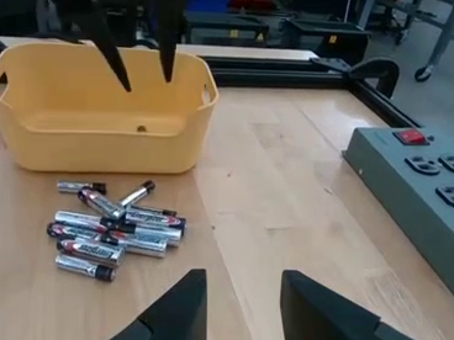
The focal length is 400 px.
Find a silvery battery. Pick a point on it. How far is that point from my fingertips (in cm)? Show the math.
Where the fingertips would meet: pixel (247, 282), depth ≈ 10.9 cm
Silvery battery: pixel (105, 254), depth ≈ 29.0 cm
Ahead = object depth - fingertip depth = 29.0 - 10.9 = 18.1 cm
Right of the fingertips ≈ -8.5 cm
Down from the fingertips ≈ 1.0 cm
Straight-line distance = √(ahead² + right² + down²) = √(18.1² + (-8.5)² + 1.0²) = 20.0 cm
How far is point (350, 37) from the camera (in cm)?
220.3
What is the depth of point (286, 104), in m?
0.56
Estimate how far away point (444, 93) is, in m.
3.09
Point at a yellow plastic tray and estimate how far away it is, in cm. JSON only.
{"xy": [111, 121], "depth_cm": 46.1}
